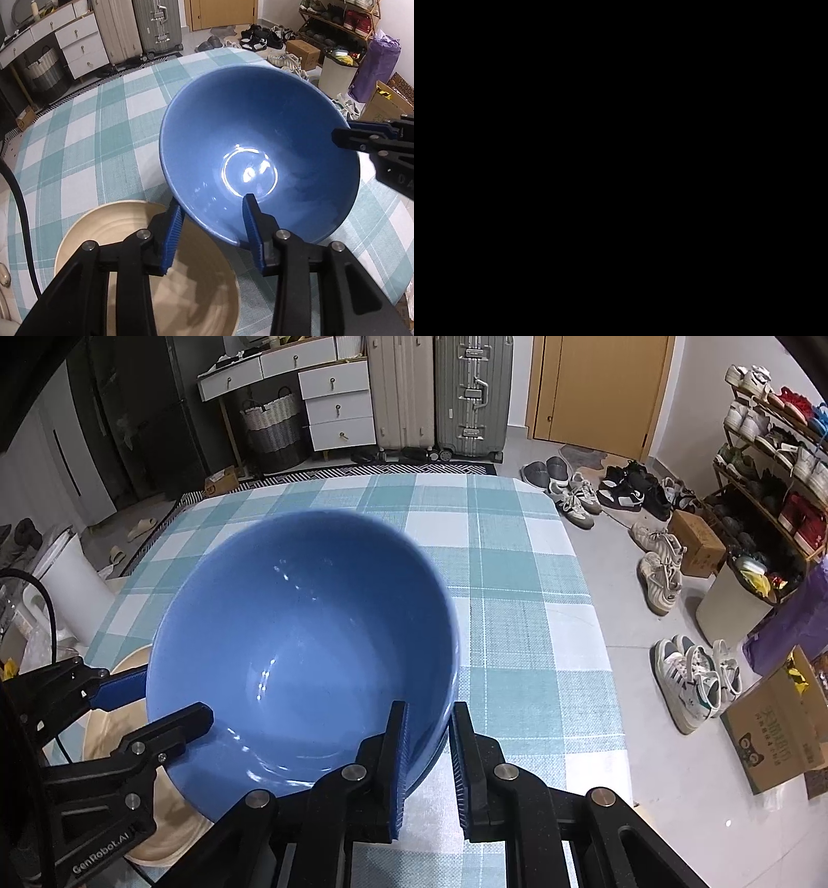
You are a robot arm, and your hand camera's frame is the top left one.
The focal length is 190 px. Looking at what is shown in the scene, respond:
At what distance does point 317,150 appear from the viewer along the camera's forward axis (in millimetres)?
168

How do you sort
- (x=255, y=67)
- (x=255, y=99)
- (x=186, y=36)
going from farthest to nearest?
(x=186, y=36)
(x=255, y=99)
(x=255, y=67)

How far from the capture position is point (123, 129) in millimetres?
303

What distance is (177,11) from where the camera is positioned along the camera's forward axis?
107.3cm

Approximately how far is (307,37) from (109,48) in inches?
64.92

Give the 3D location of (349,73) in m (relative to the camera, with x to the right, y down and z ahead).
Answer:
(0.860, -0.544, 0.776)

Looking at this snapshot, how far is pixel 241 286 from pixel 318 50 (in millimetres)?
1559

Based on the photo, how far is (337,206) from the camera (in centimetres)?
12.8

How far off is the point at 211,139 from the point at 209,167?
0.03 m

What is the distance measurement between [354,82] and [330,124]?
1.34 meters

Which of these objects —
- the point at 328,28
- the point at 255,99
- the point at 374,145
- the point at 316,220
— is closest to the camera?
the point at 374,145

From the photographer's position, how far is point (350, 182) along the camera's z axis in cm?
12.8

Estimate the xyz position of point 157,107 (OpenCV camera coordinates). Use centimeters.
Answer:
(-9.3, -11.1, 32.7)

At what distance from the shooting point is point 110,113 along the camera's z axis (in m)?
0.33

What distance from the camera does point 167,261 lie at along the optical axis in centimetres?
7.4

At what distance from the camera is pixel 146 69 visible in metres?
0.41

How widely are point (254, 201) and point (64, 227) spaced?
0.27 m

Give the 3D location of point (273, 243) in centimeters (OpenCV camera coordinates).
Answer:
(2.9, 3.4, 7.5)

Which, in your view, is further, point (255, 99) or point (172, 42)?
point (172, 42)

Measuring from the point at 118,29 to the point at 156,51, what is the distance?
1.298 feet

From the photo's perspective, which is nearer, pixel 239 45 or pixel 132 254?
pixel 132 254

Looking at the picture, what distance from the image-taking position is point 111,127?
0.31 m

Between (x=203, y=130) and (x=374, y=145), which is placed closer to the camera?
(x=374, y=145)
